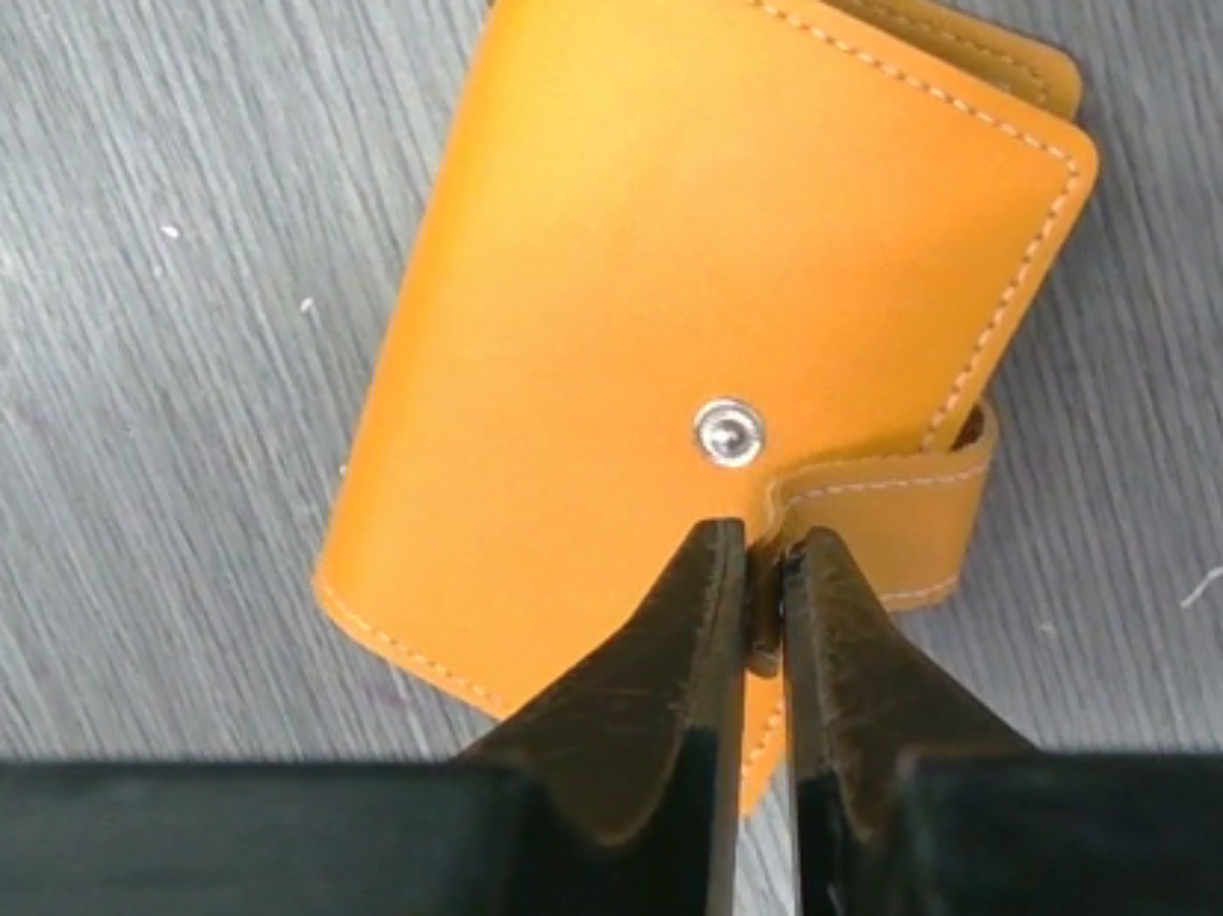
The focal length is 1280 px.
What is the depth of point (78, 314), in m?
0.197
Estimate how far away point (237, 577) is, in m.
0.205
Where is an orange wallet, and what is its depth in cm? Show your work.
Pixel: (769, 175)
Edges: (416, 253), (993, 446)
Apparent span = sqrt((993 - 416)^2 + (446 - 253)^2) = 608 px
Actual span: about 7.7 cm
Distance = focal length * actual span / apparent span = 1280 * 7.7 / 608 = 16.2 cm
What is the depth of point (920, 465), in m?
0.154
